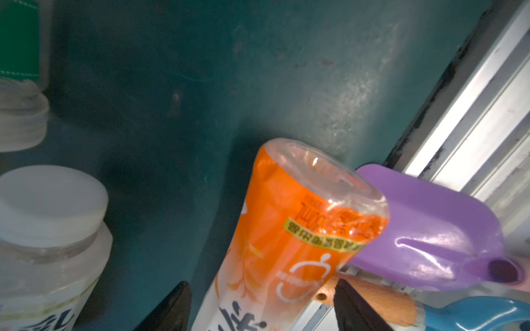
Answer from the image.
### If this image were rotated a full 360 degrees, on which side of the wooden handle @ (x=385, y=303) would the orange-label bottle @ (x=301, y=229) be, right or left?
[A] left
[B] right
[A]

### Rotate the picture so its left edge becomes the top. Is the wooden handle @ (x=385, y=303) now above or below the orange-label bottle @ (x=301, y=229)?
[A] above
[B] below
[B]

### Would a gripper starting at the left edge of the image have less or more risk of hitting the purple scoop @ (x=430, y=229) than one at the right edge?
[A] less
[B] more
[A]

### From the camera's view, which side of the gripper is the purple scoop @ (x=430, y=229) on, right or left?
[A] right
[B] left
[A]

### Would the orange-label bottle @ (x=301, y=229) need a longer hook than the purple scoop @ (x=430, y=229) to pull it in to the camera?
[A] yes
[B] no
[B]

